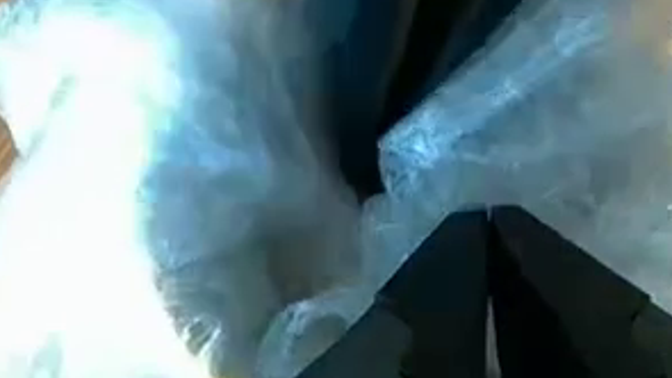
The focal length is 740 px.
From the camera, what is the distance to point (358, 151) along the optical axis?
12.5cm

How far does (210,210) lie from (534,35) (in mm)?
57

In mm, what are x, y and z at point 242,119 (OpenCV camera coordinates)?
(-14, -11, 118)

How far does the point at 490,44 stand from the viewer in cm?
10.9

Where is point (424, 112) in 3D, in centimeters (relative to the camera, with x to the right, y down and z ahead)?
(1.5, -1.2, 11.8)

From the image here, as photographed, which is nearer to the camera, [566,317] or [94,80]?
[566,317]

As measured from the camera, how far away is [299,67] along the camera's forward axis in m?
0.122

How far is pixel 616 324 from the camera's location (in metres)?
0.068

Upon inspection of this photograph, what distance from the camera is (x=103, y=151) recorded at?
0.120 metres

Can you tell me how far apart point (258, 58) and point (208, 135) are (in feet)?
0.049

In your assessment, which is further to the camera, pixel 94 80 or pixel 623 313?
pixel 94 80

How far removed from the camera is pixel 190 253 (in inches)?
4.57

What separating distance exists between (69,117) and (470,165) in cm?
6.6

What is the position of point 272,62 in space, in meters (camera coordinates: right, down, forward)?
(-0.010, -0.021, 0.121)

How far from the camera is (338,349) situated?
0.218 feet

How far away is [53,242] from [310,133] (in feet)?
0.146

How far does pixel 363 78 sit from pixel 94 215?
47 millimetres

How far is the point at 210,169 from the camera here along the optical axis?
0.383 feet

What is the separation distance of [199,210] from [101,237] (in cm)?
1.6

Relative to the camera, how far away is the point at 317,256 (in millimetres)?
125

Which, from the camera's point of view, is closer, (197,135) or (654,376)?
(654,376)
